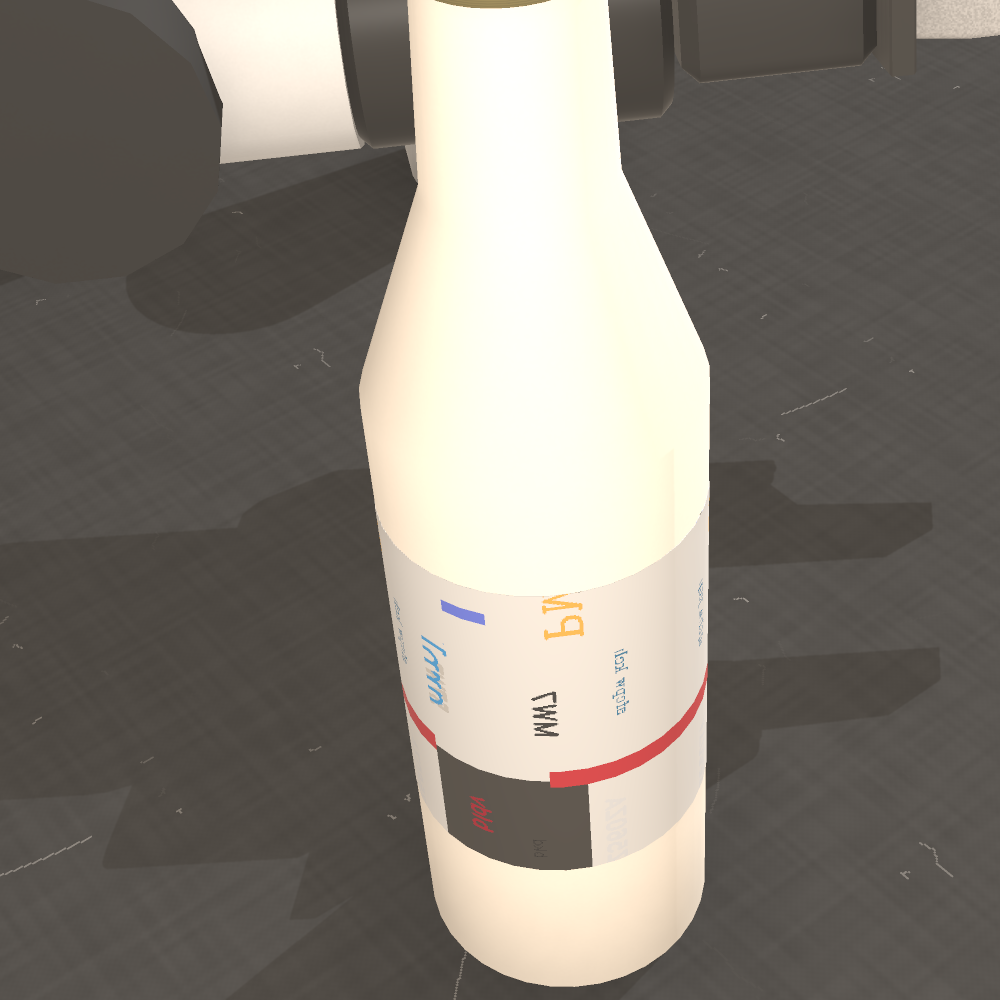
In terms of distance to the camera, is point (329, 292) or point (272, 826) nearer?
point (272, 826)

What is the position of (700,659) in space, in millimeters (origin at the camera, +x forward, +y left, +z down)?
(345, -38, 30)

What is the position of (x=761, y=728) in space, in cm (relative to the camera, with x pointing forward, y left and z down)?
(43.3, -6.1, 5.4)

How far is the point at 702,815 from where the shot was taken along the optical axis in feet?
1.249

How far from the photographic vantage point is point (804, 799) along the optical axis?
1.366 ft

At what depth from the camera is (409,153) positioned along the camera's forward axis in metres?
0.614

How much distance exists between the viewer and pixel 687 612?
0.329 m

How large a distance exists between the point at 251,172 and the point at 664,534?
36.3cm

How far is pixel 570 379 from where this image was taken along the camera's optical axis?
28.6cm

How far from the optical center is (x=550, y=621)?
31.1 cm

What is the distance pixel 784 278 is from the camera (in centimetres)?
56.6

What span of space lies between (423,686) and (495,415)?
71mm

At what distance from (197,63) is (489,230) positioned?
17.5 centimetres

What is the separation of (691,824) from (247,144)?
20.0 centimetres

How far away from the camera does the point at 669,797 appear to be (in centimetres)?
35.6

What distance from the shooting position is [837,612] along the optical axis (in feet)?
1.507

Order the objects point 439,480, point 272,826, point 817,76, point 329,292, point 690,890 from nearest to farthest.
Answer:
1. point 439,480
2. point 690,890
3. point 272,826
4. point 329,292
5. point 817,76

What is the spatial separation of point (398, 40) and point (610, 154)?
0.169 meters

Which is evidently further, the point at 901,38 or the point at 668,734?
the point at 901,38

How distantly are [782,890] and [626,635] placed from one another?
0.108 metres

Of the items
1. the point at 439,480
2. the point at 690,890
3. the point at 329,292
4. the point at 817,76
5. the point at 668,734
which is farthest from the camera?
the point at 817,76

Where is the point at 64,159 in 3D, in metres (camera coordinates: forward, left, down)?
(0.434, 0.103, -0.080)

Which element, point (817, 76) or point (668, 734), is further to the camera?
point (817, 76)
